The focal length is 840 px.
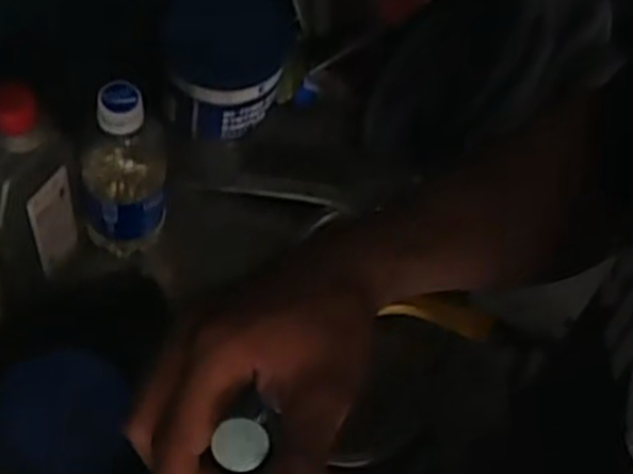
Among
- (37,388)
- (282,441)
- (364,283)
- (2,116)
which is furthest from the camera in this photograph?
(37,388)

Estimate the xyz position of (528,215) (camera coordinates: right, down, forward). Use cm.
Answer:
(11.3, -1.0, 47.7)

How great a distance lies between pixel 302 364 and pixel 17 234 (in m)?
0.31

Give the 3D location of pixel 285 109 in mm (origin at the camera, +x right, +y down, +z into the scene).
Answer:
(-30, -110, 759)

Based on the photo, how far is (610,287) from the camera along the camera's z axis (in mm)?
349

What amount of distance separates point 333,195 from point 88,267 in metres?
0.20

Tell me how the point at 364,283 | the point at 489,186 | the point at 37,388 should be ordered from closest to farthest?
1. the point at 364,283
2. the point at 489,186
3. the point at 37,388

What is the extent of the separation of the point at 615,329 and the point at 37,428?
0.40m

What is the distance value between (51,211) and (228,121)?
7.26 inches

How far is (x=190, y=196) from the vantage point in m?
0.71

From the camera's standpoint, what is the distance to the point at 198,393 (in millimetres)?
333

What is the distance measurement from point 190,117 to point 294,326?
399 mm

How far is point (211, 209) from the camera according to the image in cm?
70.9

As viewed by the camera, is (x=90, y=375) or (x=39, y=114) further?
(x=90, y=375)

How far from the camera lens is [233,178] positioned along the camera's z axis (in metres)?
0.70

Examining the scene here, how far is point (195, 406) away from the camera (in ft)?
1.09

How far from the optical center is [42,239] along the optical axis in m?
0.58

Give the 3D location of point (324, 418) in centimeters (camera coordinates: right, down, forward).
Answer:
(0.3, 7.4, 34.2)

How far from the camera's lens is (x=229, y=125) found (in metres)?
0.70

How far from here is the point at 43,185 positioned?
1.811ft

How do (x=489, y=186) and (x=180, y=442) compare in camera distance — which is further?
(x=489, y=186)

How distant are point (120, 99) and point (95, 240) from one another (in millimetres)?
145

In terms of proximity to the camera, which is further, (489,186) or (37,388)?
(37,388)
